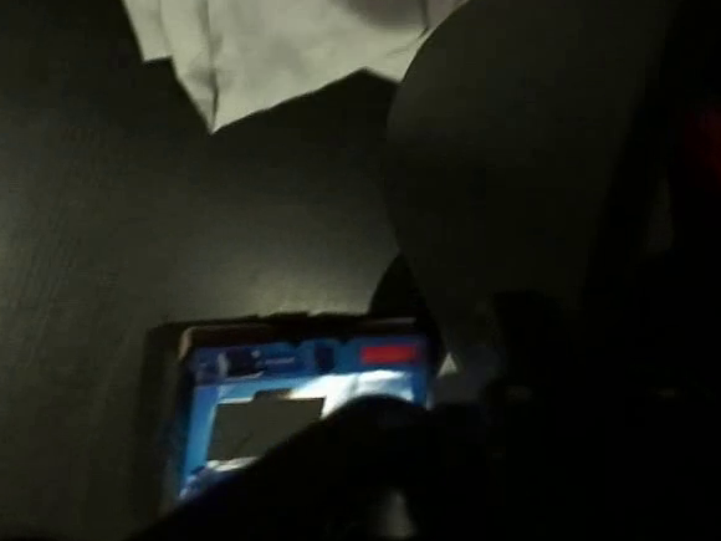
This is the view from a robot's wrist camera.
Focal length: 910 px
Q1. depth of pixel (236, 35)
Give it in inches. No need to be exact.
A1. 21

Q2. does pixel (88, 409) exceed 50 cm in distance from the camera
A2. Yes

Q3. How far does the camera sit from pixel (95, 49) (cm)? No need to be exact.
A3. 54

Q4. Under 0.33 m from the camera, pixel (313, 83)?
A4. No

